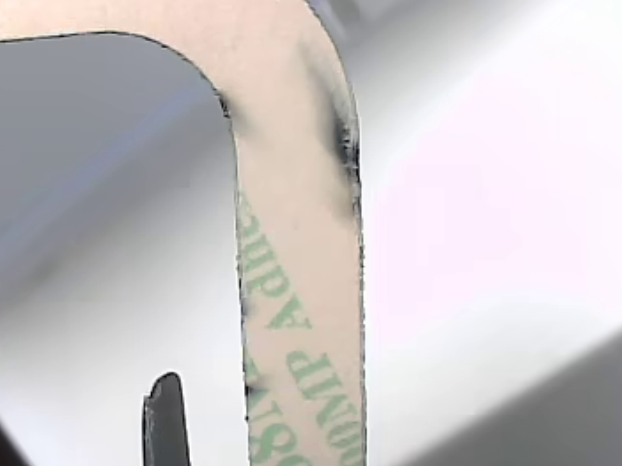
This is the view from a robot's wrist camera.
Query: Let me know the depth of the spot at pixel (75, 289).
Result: It's roughly 275 mm from the lens.
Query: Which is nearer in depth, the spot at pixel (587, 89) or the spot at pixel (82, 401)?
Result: Going with the spot at pixel (587, 89).
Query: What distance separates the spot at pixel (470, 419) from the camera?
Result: Its depth is about 263 mm.
